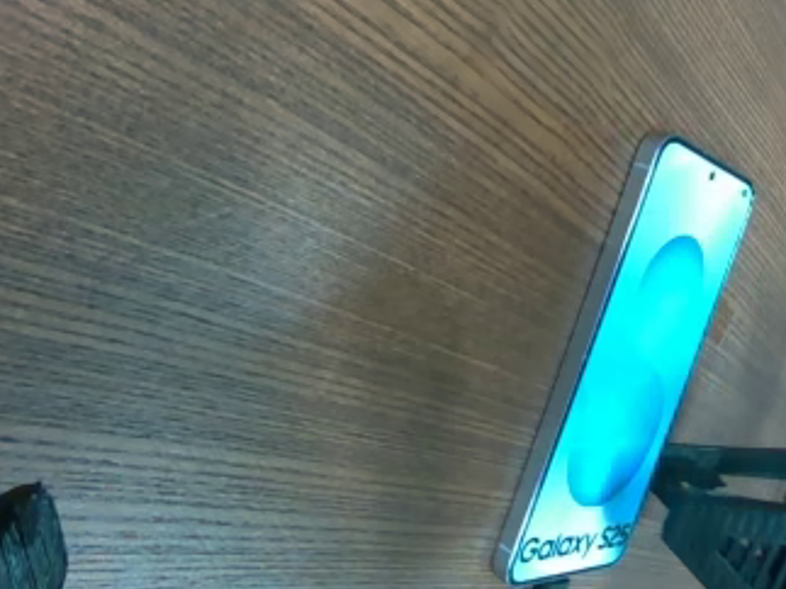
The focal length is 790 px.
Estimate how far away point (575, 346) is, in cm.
23.7
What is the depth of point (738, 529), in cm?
22.5
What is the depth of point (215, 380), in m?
0.15
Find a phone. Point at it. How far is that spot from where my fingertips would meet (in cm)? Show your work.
Where the fingertips would meet: at (447, 530), depth ≈ 9.5 cm
Phone: at (685, 210), depth ≈ 24.8 cm
Forward = object depth − fingertip depth = 24.8 − 9.5 = 15.3 cm
Right of the fingertips ≈ 7.3 cm
Down from the fingertips ≈ -4.7 cm
Distance = √(forward² + right² + down²) = √(15.3² + 7.3² + (-4.7)²) = 17.6 cm
